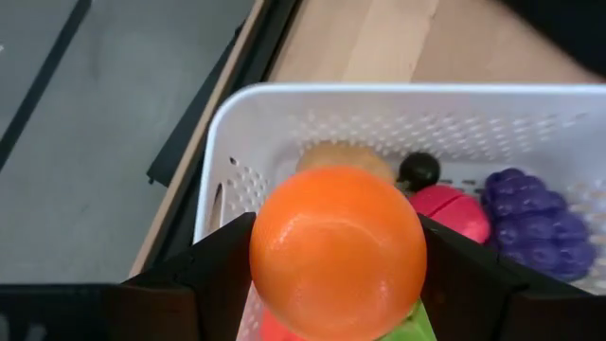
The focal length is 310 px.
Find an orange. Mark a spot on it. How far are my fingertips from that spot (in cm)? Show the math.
Where the fingertips would meet: at (334, 227), depth ≈ 11.0 cm
Orange: at (339, 252), depth ≈ 7.5 cm
Ahead = object depth − fingertip depth = 7.5 − 11.0 = -3.5 cm
Right of the fingertips ≈ -0.2 cm
Down from the fingertips ≈ 0.0 cm
Total distance = √(ahead² + right² + down²) = √((-3.5)² + (-0.2)² + 0.0²) = 3.5 cm
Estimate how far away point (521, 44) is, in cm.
21.3
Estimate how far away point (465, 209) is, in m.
0.151
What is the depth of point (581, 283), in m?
0.156
